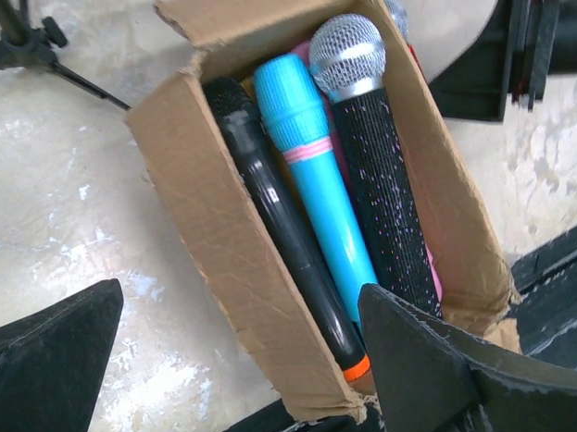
Is the sharp microphone near (347, 45) left or right of the robot hand? Answer: right
Is the pointing axis of your fingers within 20 millimetres of the brown cardboard box near (238, 31)? Yes or no? Answer: no
How far does the black microphone near (235, 111) sit to either side of the jaws? Roughly is fine. Say it as you would aloud. Answer: left: nine millimetres
